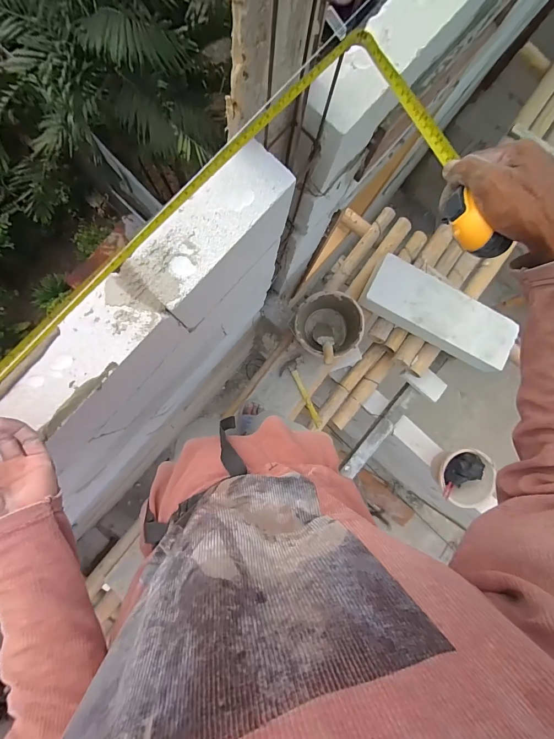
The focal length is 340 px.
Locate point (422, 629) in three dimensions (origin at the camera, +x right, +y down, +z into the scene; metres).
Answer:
(0.085, 0.152, 0.202)

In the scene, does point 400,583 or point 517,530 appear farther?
point 517,530

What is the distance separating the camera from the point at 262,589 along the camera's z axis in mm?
256

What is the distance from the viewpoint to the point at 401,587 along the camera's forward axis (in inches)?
9.12

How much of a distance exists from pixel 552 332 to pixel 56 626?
49.1cm

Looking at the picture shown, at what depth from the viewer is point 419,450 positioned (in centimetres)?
148.4

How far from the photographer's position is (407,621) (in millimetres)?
206

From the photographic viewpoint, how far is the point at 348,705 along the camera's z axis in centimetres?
16.0

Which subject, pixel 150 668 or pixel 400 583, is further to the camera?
pixel 400 583

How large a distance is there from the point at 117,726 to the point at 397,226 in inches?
59.15

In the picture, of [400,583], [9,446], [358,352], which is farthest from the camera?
[358,352]

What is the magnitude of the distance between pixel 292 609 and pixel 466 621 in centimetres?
10.3

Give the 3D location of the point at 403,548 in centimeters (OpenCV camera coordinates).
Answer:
(9.9, 14.0, 26.9)

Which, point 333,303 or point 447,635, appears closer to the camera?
point 447,635

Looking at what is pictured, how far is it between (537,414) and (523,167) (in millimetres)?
208

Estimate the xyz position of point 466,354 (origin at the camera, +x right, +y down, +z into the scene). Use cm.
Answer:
(72.0, -5.6, 131.2)

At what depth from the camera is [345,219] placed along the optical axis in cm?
143.0

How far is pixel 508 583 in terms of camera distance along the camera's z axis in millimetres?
232

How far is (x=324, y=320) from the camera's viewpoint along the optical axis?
1.343m

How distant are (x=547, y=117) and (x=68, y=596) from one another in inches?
82.02

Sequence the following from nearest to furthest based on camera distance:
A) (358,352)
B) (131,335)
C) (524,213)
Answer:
(524,213)
(131,335)
(358,352)

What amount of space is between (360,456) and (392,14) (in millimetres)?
1287

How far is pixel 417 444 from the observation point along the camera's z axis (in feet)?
4.861
